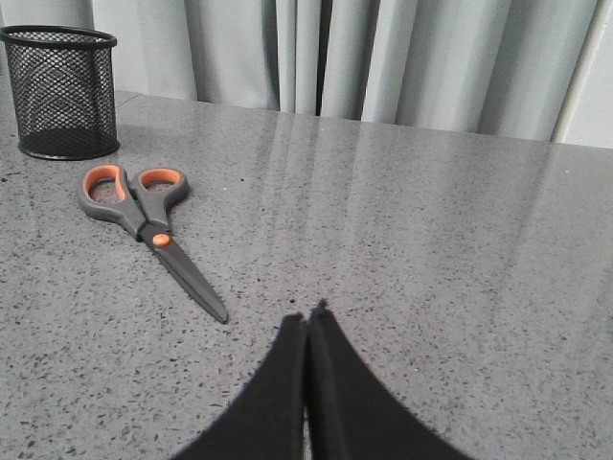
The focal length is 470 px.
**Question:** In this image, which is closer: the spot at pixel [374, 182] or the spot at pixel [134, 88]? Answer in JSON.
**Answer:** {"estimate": "spot at pixel [374, 182]"}

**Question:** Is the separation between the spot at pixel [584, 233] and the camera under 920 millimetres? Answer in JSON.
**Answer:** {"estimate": true}

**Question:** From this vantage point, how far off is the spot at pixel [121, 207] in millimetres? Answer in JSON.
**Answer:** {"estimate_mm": 315}

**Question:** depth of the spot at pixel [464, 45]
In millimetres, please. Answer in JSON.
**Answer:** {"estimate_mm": 610}

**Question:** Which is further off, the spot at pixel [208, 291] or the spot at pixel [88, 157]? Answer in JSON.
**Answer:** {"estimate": "spot at pixel [88, 157]"}

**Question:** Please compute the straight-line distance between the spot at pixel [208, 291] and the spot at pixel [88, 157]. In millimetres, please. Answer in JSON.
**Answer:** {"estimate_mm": 231}

